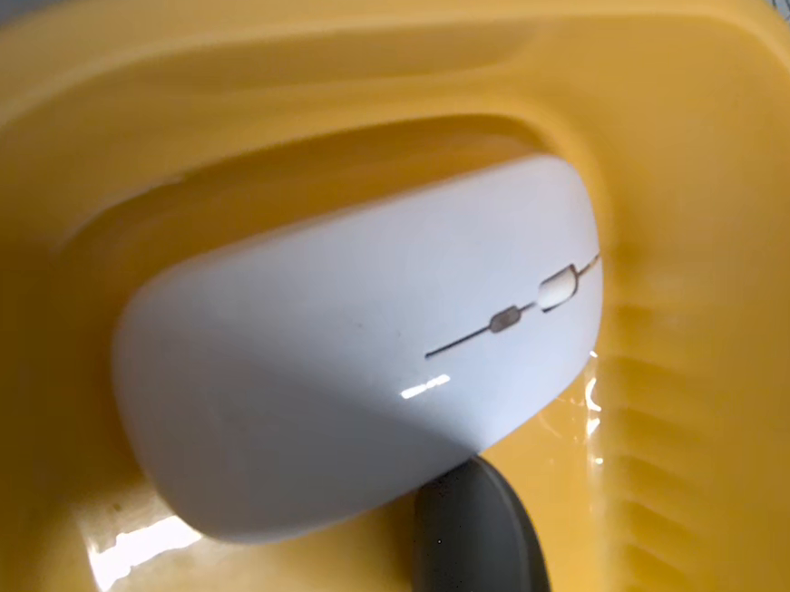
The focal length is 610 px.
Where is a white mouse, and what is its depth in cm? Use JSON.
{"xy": [346, 350], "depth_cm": 10.5}
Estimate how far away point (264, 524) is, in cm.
10.6
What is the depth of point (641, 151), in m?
0.142
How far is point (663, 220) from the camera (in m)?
0.150
